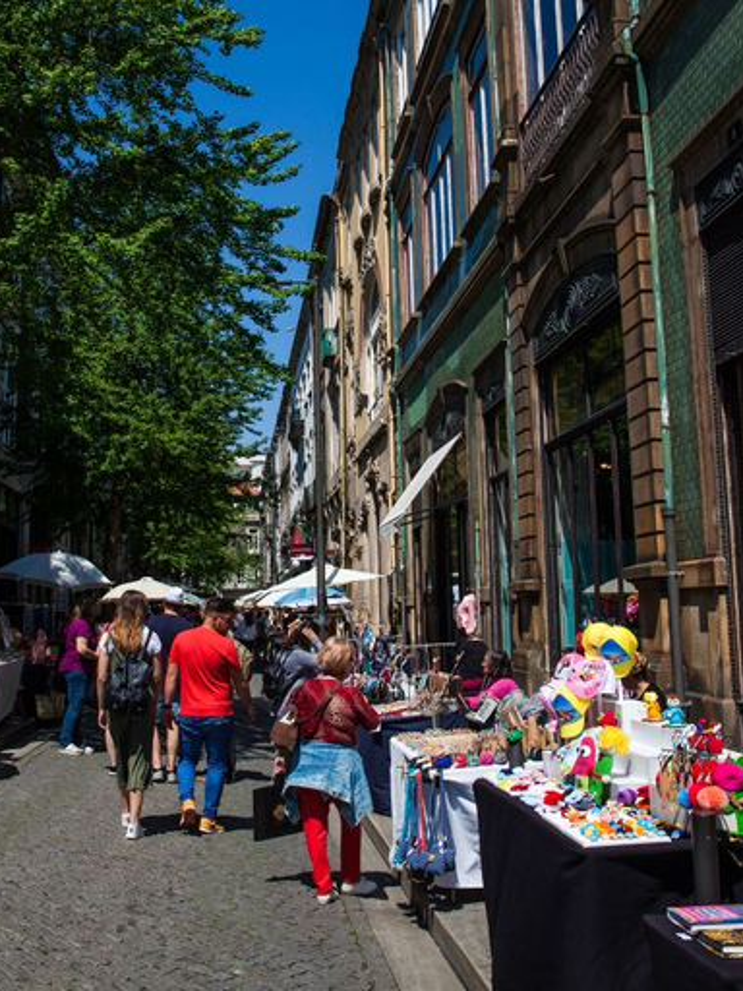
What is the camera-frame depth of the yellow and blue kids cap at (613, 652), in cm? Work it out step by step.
Opposite edges: (585, 628), (636, 662)
Actual span across the view ~ 32.6 cm
Apparent span = sqrt((636 - 585)**2 + (662 - 628)**2) = 61 px
Focal length ~ 1020 px
Distance = focal length * actual span / apparent span = 1020 * 32.6 / 61 = 545.1 cm
